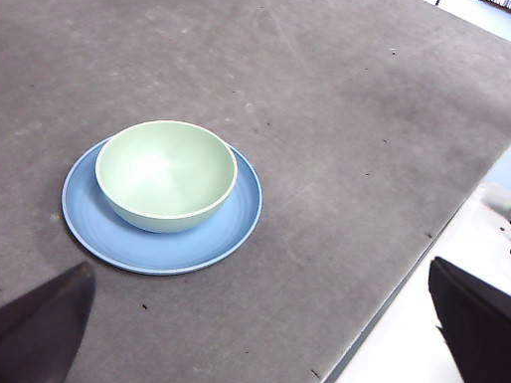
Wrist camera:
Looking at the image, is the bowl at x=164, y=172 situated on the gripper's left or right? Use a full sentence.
To center on the bowl, the arm must translate left.
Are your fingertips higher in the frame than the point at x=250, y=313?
Yes.
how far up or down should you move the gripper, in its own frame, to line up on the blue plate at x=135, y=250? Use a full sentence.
The up/down offset of the blue plate at x=135, y=250 from the tool axis, in the gripper's own frame, is 6.4 in down.
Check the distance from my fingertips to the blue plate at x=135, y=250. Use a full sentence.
The straight-line distance between the gripper tips and the blue plate is 13.6 in.
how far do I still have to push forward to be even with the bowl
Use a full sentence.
The along-axis distance from the fingertips to the bowl works out to 14.6 in.
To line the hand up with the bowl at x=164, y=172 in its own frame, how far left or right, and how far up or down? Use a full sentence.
In the end effector's frame, pointing the fingers straight at the bowl at x=164, y=172 calls for a shift of 4.5 in left and 4.6 in down.
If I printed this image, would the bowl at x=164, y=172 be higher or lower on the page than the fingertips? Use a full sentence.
The bowl at x=164, y=172 is higher in the image.
